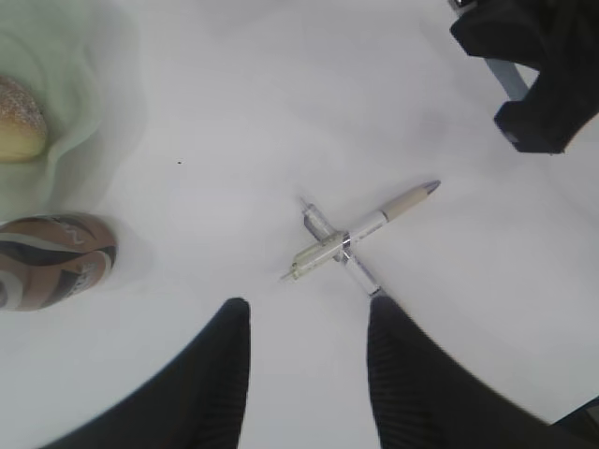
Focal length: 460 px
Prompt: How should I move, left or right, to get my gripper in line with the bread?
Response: Left

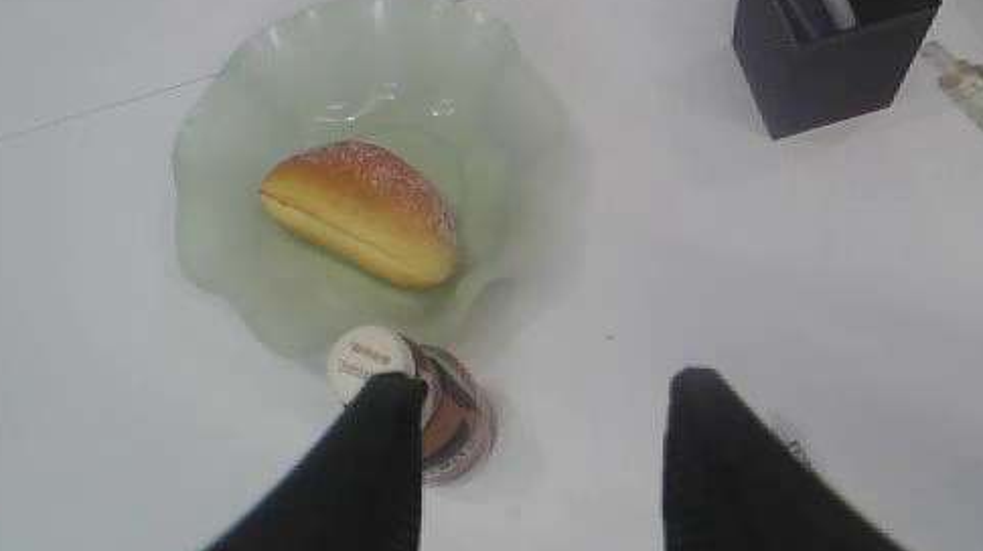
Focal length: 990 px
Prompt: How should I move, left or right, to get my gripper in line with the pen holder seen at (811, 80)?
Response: Right

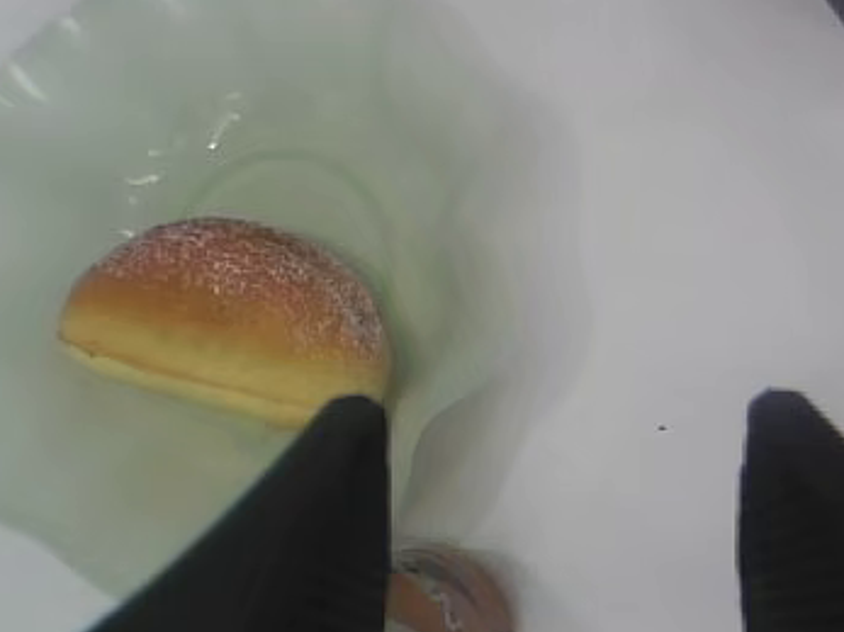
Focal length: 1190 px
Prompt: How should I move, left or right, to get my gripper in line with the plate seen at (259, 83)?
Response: Left

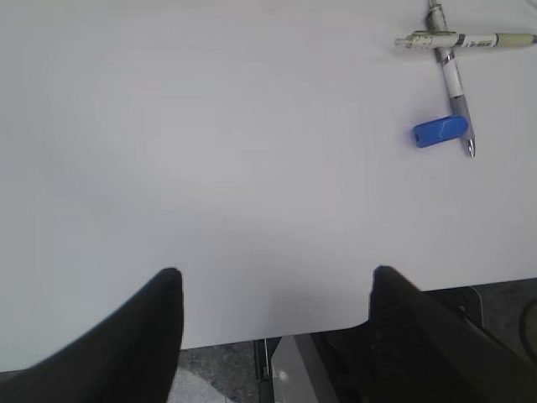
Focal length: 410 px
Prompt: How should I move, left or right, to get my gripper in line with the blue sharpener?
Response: Right

